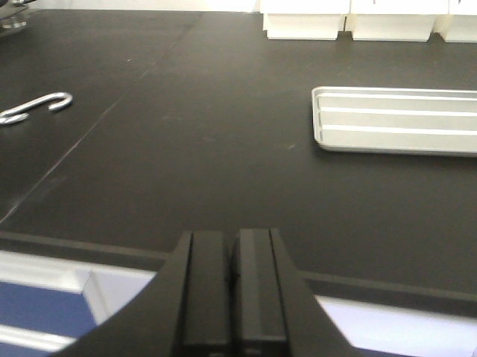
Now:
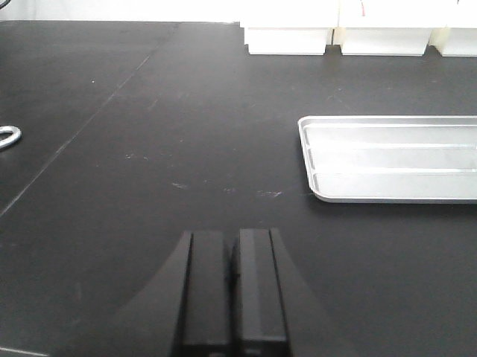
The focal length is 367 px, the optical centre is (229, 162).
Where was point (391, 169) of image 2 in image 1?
[389, 129]
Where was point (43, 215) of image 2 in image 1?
[98, 157]
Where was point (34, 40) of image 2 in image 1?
[72, 26]
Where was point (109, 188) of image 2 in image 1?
[150, 140]
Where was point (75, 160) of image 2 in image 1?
[120, 119]
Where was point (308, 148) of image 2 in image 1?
[319, 112]
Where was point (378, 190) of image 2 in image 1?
[376, 144]
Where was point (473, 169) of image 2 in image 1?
[461, 130]
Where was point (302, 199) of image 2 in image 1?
[310, 150]
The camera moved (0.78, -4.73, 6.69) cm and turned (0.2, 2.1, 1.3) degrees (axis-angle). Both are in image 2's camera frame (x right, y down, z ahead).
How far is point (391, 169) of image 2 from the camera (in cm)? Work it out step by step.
Same point in image 1: (389, 129)
Lens distortion: small
With the camera's turn undone = (389, 129) rotated by (-0.2, -2.1, -1.3) degrees = (372, 127)
Parallax in y = 127 - 169 = -42 px
Pixels from centre = 127 - 162 = -35 px
Depth = (focal length × move down - pixels from centre × move ahead) / parallax = (367 × (-4.73) - (-35) × 6.69) / (-42) = (-1735.91 - (-234.15)) / (-42) = -1501.76 / (-42) = 35.8 cm
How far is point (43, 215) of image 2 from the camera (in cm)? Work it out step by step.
Same point in image 1: (98, 157)
Lens distortion: small
With the camera's turn undone = (98, 157) rotated by (-0.2, -2.1, -1.3) degrees = (83, 161)
Parallax in y = 161 - 215 = -54 px
Pixels from centre = 161 - 162 = -1 px
Depth = (focal length × move down - pixels from centre × move ahead) / parallax = (367 × (-4.73) - (-1) × 6.69) / (-54) = (-1735.91 - (-6.69)) / (-54) = -1729.22 / (-54) = 32.0 cm
